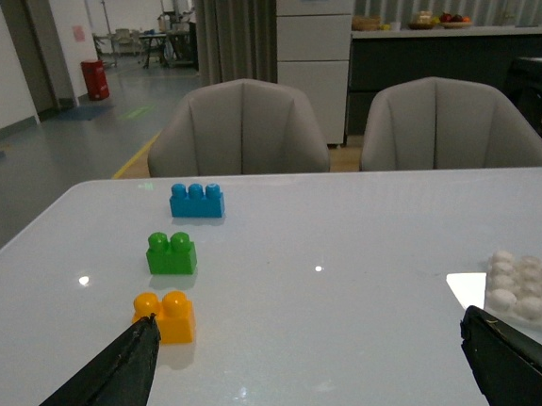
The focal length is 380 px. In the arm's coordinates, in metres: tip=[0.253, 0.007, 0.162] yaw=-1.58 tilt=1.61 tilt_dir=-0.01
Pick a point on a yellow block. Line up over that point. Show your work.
Yellow block: pixel (164, 317)
Going straight down, the gripper lands: below the image
Offset right in the image: about -0.115 m
Offset up in the image: about 0.243 m
Image right, in the arm's axes = (cos(yaw), sin(yaw)) = (cos(-1.58), sin(-1.58)) = (-0.009, -1.000)
Image up, in the arm's axes = (-sin(yaw), cos(yaw)) = (1.000, -0.009)
Move = offset right * image right + offset up * image up = -0.115 * (-0.009, -1.000) + 0.243 * (1.000, -0.009) = (0.244, 0.113) m
Goal = tip + move = (0.253, 0.007) + (0.244, 0.113) = (0.497, 0.120) m
Distance to move = sqrt(0.244^2 + 0.113^2) = 0.269 m
Lined up already (within 0.02 m)? 0.269 >= 0.02, so no
